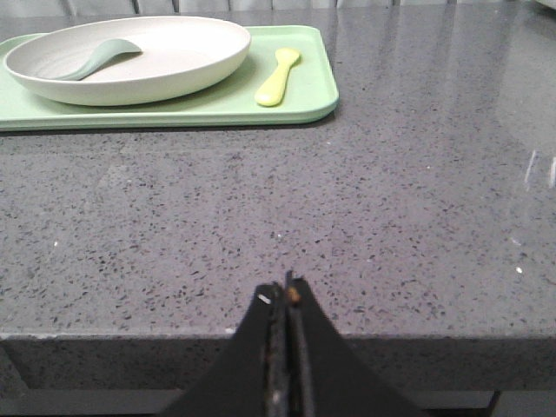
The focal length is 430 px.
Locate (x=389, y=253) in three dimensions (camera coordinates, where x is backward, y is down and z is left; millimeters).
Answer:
(-207, 26, -55)

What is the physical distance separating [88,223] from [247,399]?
19.6cm

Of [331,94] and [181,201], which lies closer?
[181,201]

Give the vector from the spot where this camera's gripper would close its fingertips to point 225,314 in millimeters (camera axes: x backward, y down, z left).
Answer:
(-64, 17, 24)

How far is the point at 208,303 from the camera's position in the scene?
7.30 inches

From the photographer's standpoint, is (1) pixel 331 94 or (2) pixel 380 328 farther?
(1) pixel 331 94

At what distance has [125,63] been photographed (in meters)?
0.45

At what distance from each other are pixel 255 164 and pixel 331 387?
222mm

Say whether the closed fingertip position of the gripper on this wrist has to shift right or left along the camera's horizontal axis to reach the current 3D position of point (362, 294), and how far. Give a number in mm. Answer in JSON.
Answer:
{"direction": "right", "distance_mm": 35}

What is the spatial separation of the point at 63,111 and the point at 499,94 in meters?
0.37

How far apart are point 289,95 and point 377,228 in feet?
0.61

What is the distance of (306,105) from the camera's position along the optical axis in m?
0.35

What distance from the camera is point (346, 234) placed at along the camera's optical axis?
220 mm

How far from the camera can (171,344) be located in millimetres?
174

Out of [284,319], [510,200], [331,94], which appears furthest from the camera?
[331,94]

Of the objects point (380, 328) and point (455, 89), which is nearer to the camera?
point (380, 328)

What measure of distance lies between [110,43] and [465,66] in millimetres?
364

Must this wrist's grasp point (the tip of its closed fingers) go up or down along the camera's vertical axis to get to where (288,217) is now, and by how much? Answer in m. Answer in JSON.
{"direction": "up", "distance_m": 0.021}

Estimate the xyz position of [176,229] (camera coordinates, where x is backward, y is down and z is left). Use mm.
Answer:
(-228, 17, 52)

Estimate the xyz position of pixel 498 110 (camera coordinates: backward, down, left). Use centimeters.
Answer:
(-33.7, -6.8, -17.4)

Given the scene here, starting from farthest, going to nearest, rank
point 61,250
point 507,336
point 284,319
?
point 61,250
point 507,336
point 284,319

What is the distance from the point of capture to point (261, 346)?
0.08 m

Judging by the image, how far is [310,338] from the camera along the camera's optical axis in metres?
0.08

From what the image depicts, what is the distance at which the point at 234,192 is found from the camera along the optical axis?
0.838ft

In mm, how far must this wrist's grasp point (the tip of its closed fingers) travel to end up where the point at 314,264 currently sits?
87

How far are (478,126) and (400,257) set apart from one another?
6.48 inches

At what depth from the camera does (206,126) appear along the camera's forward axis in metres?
0.33
